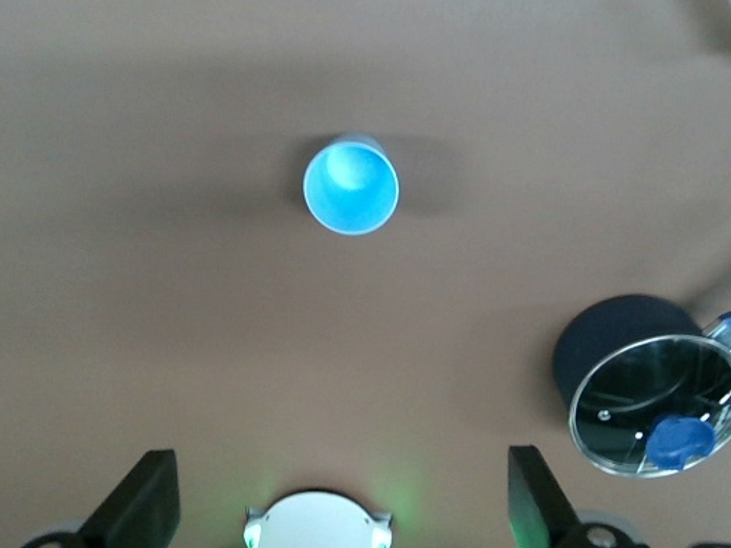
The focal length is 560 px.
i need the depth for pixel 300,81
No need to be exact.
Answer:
50 centimeters
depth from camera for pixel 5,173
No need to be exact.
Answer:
55 centimeters
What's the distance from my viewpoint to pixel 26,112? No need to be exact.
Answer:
52 centimeters
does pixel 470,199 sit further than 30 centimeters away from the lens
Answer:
Yes
